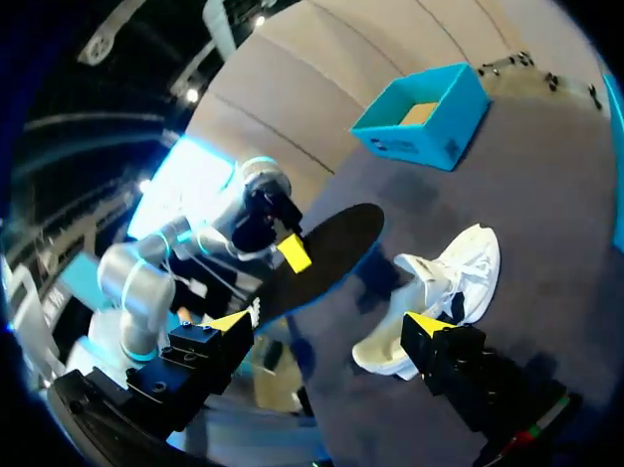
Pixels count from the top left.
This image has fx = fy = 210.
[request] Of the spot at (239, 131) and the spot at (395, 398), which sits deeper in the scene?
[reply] The spot at (239, 131)
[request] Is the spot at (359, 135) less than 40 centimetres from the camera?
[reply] No
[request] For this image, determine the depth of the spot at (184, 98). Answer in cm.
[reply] 366 centimetres
